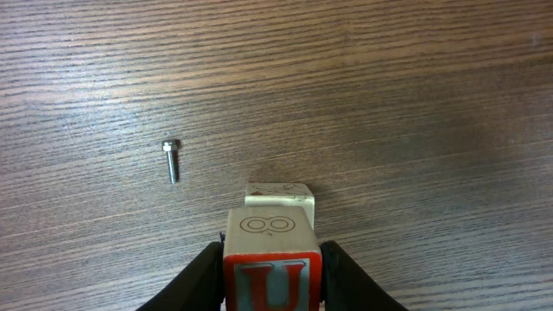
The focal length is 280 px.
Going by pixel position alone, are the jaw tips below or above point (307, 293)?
The jaw tips appear above point (307, 293) in the photo.

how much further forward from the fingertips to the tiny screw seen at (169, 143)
Approx. 5.9 cm.

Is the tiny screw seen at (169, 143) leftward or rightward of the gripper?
Left, judging by the image.

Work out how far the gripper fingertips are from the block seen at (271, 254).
The gap is 1.5 cm.

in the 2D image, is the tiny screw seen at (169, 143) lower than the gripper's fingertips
No.

